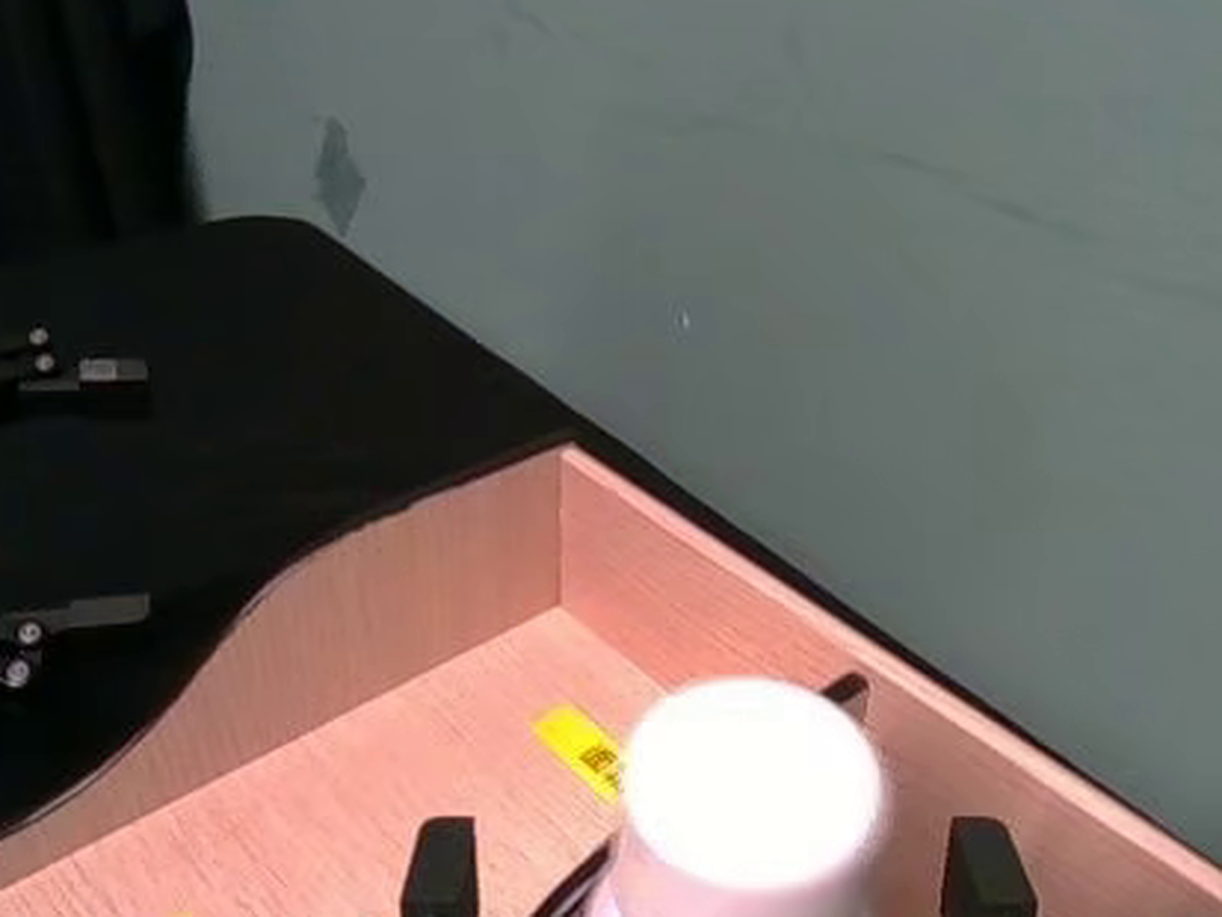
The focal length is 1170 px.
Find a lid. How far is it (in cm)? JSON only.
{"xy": [755, 797], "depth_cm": 14.9}
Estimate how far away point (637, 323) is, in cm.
55.1
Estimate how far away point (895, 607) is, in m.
0.478
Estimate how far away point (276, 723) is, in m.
0.287
